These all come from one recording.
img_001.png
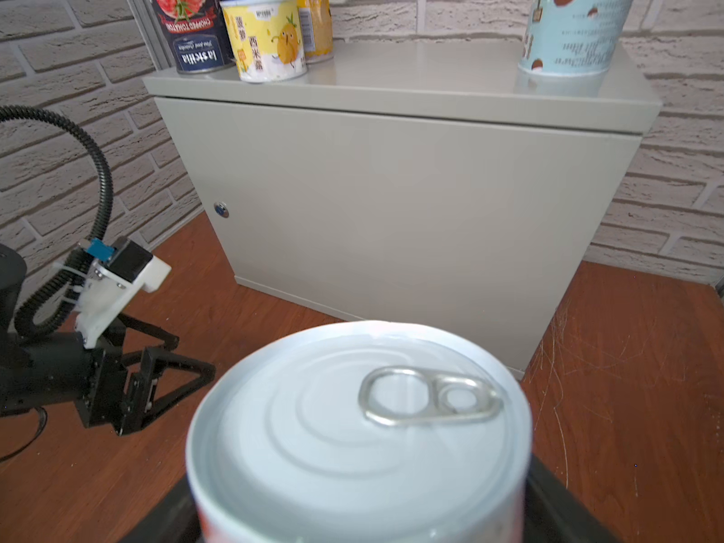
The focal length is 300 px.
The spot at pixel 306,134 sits 335 millimeters from the camera.
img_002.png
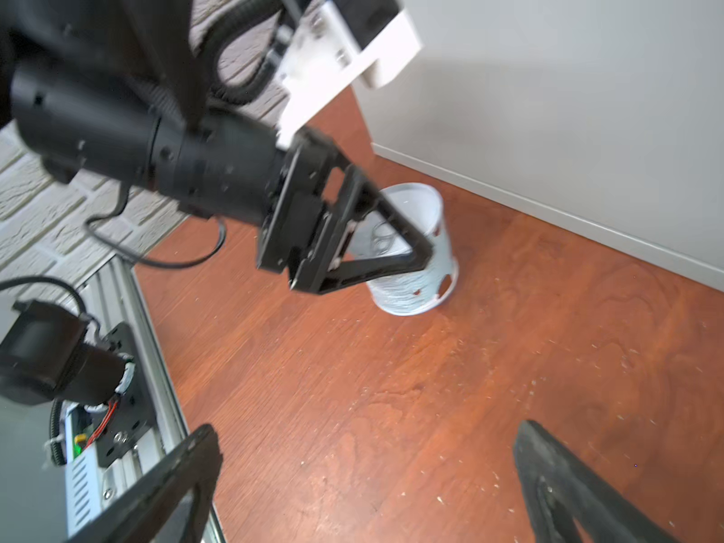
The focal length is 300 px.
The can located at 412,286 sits 210 millimeters from the camera.
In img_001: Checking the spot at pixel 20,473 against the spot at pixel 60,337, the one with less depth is the spot at pixel 60,337.
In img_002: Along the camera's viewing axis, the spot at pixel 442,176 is 393 millimeters out.
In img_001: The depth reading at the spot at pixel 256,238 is 499 millimeters.
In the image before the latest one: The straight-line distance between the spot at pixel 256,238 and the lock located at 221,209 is 67 millimeters.
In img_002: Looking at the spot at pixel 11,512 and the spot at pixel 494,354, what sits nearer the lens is the spot at pixel 494,354.
